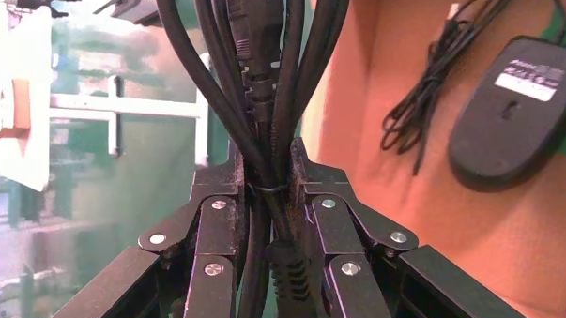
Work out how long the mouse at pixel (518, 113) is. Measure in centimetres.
about 10.6 cm

